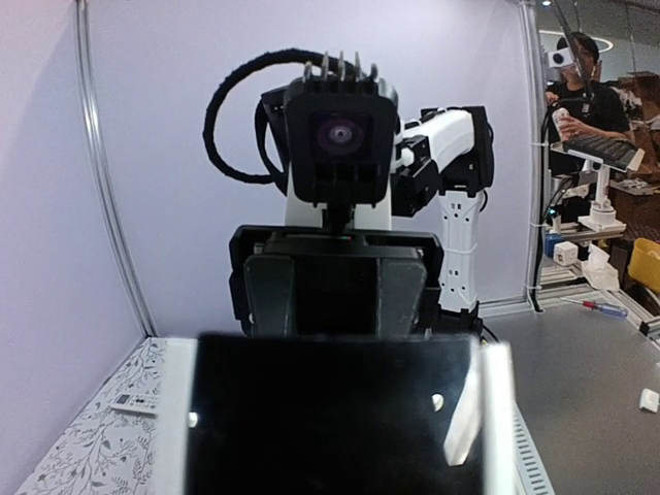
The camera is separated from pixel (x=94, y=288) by 28.1 inches.
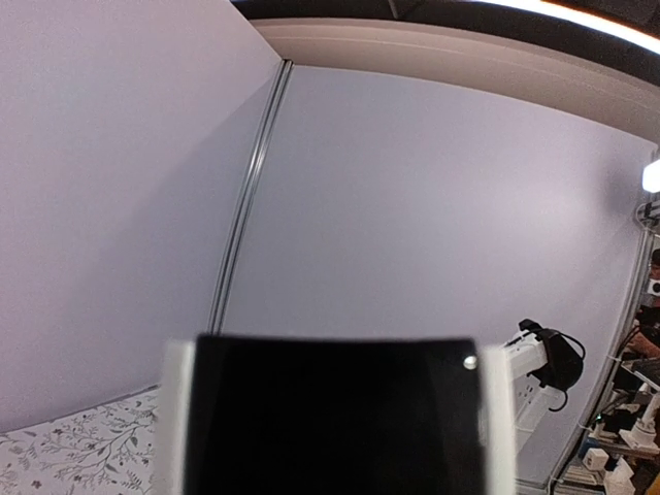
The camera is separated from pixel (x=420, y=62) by 87.3 inches.
